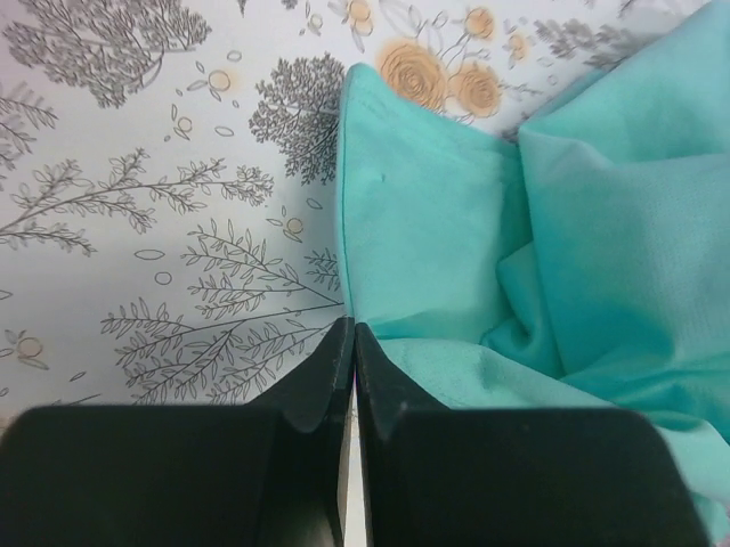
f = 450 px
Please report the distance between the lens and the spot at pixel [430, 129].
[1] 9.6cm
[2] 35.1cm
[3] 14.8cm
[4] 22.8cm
4
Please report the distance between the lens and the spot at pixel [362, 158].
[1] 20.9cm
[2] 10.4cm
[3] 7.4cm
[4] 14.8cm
1
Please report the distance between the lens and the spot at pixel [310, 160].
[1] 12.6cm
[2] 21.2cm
2
